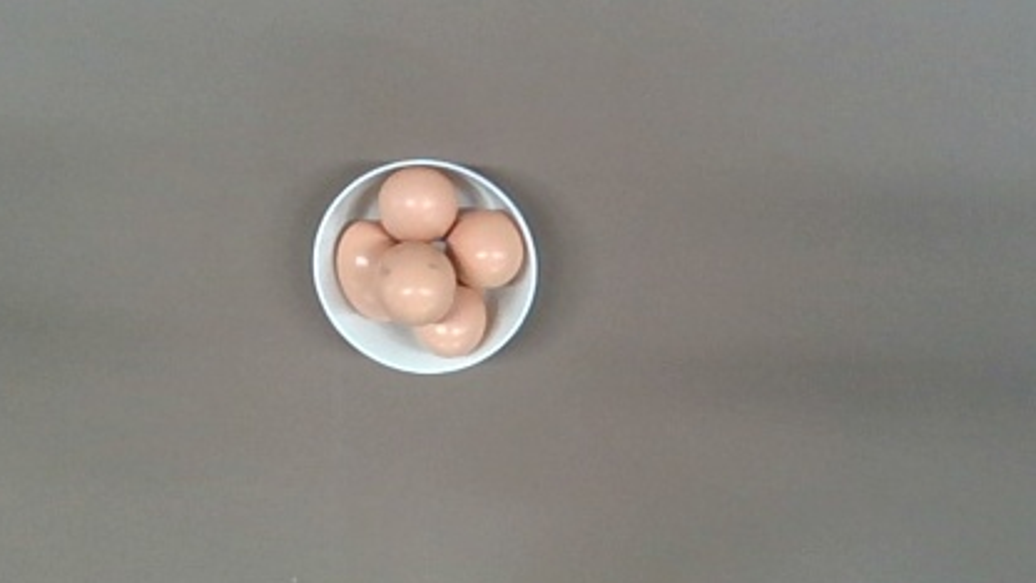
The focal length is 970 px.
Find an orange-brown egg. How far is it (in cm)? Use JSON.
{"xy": [414, 267], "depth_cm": 48.4}
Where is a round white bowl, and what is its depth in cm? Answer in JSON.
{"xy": [387, 342], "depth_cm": 54.3}
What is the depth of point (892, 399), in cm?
58.2
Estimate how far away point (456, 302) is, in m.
0.523
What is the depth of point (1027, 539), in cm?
61.3
